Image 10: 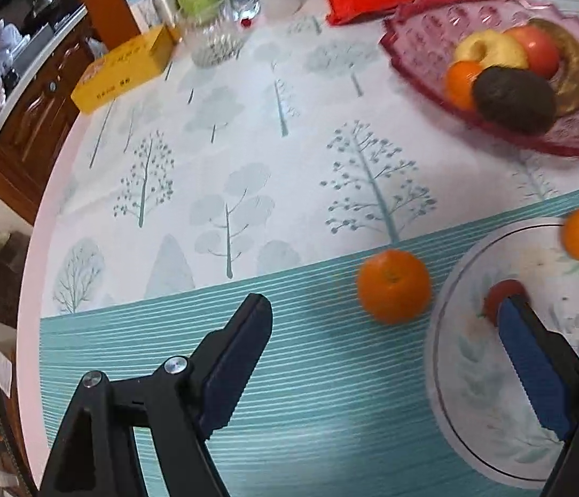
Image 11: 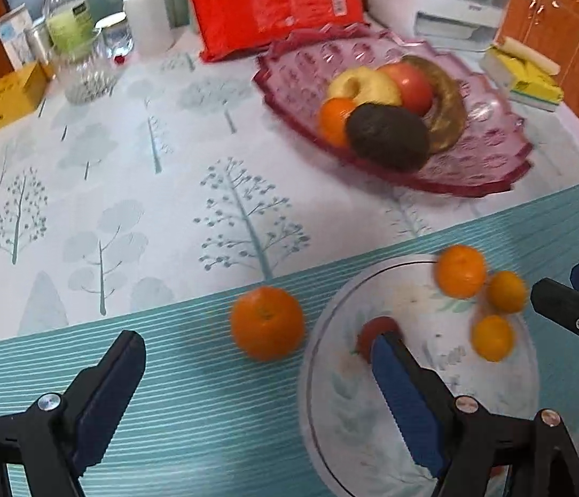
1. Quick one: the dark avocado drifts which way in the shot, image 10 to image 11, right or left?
left
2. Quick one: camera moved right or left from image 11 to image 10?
left
